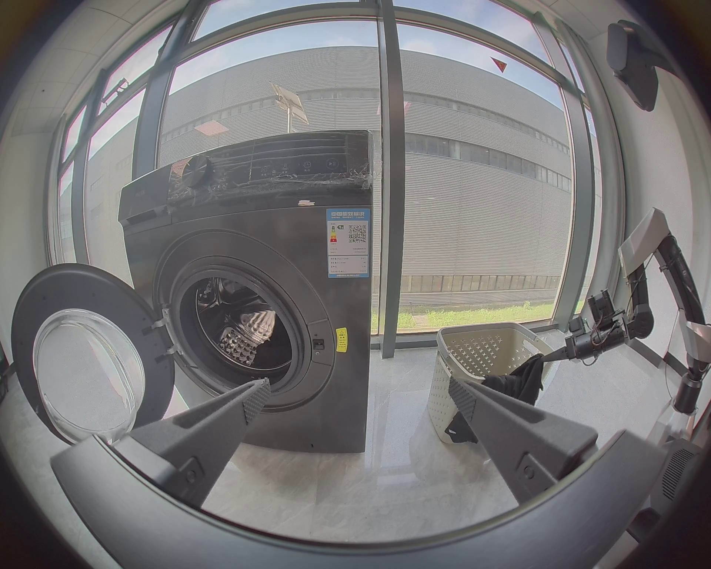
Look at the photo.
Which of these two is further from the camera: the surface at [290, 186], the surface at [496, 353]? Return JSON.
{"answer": "surface at [496, 353]"}
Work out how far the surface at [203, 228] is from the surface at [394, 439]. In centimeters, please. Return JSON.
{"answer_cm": 81.9}
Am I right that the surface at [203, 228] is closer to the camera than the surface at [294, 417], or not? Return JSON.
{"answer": true}
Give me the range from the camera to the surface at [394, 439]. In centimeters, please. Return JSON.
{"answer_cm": 56.1}
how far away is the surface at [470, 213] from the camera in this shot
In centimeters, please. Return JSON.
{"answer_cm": 89.9}
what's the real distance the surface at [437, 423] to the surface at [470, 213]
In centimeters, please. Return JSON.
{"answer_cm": 99.3}
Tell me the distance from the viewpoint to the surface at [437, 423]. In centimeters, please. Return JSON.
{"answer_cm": 55.5}
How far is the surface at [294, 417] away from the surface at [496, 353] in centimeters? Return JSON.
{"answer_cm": 78.1}
